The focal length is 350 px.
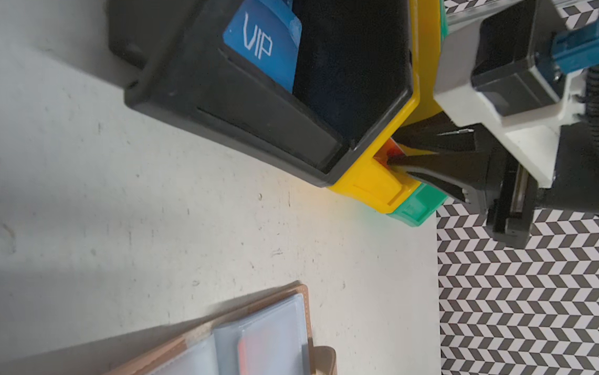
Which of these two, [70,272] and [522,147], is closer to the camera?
[70,272]

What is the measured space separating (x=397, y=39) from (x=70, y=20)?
0.480 feet

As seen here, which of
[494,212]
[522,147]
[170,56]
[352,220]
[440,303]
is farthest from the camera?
[440,303]

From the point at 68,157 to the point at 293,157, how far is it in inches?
3.49

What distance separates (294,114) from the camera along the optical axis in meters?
0.154

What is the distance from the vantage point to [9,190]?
3.84 inches

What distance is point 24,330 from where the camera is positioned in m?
0.095

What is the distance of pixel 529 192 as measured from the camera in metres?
0.204

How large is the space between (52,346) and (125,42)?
0.090 metres

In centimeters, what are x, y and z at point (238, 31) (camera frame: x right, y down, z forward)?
(-2.6, -6.2, 16.3)

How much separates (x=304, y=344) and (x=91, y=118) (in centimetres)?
16.2

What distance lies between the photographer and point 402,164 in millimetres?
261

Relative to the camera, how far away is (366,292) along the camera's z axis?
1.145 feet

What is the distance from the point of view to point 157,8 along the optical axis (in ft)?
0.381

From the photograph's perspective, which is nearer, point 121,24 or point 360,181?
point 121,24

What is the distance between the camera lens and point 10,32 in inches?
4.10

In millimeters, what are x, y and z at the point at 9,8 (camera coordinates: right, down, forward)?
(-77, -44, 105)

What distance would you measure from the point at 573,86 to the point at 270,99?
0.134 m

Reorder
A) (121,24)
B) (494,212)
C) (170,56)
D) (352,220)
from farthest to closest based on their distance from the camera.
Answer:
1. (352,220)
2. (494,212)
3. (121,24)
4. (170,56)

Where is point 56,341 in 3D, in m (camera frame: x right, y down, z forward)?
(-0.070, 0.042, 0.101)

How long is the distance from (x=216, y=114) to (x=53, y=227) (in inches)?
2.29

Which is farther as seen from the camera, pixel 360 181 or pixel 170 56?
pixel 360 181

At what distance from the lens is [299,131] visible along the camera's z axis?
0.164 metres
